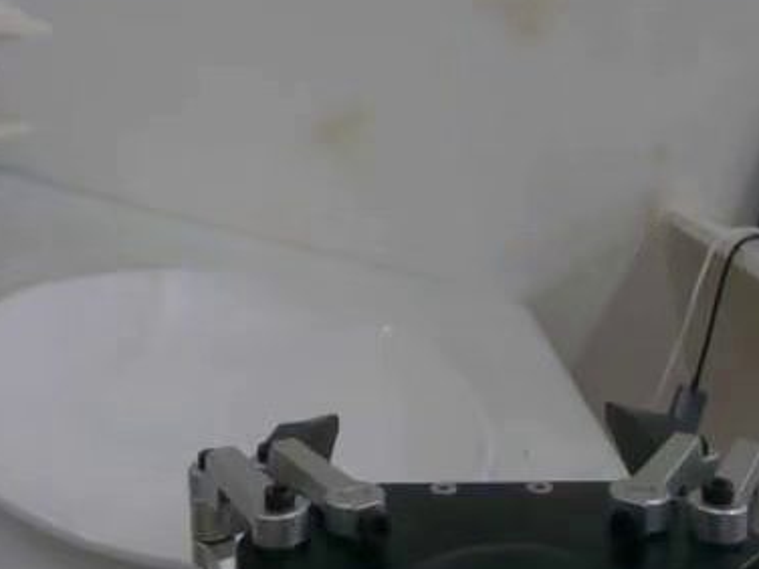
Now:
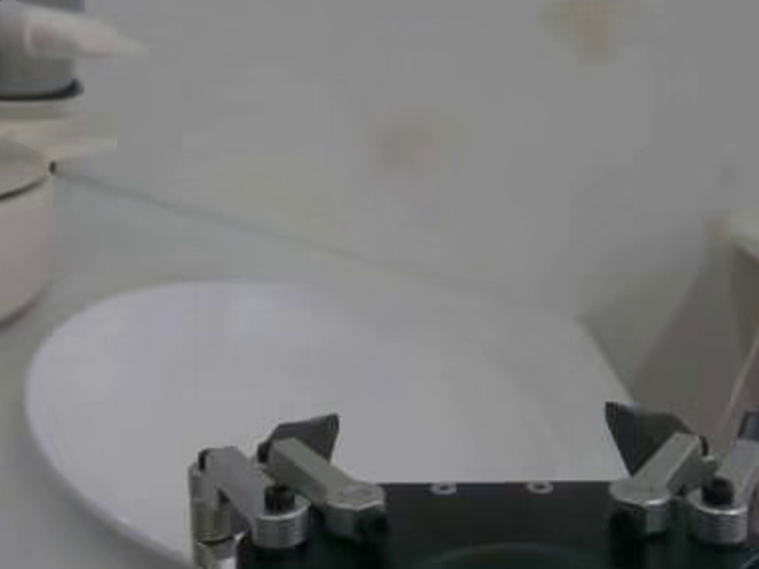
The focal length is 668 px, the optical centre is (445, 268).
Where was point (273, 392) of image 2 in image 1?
[202, 379]
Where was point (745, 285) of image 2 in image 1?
[679, 261]
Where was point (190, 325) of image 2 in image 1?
[115, 315]
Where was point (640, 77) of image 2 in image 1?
[574, 59]
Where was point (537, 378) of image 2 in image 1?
[476, 358]
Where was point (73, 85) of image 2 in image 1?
out of view
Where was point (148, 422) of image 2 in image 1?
[66, 413]
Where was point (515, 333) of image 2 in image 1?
[455, 316]
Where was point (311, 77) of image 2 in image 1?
[243, 62]
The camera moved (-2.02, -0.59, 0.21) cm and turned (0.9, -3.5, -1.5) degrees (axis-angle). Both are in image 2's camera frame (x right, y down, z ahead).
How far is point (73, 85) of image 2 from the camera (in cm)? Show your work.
In image 1: out of view, so can't triangulate
Estimated depth: about 43.1 cm
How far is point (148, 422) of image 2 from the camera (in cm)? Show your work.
In image 1: (66, 413)
Lens distortion: small
Corrected for the turn = (66, 413) rotated by (-0.9, 3.5, 1.5) degrees = (113, 410)
Shift in x = 113 - 148 = -35 px
Pixels from centre = 113 - 445 = -332 px
Depth = (focal length * move right - pixels from centre * move ahead) / shift = (668 * (-2.02) - (-332) * 0.21) / (-35) = (-1349.36 - (-69.72)) / (-35) = -1279.64 / (-35) = 36.6 cm
